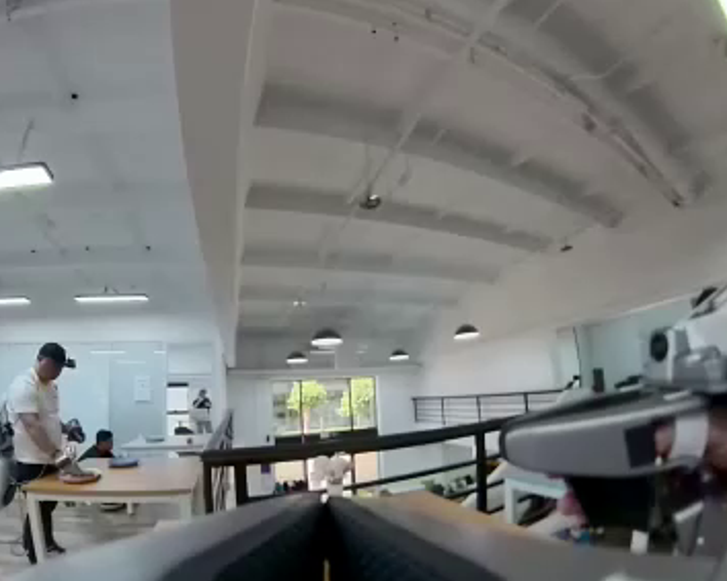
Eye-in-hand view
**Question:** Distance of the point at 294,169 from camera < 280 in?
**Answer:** yep

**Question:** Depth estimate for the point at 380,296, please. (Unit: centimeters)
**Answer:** 681.0 cm

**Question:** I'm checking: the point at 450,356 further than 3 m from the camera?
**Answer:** yep

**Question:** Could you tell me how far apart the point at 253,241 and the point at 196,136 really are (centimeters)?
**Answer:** 394.2 cm

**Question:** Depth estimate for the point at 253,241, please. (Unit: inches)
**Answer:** 187.8 in

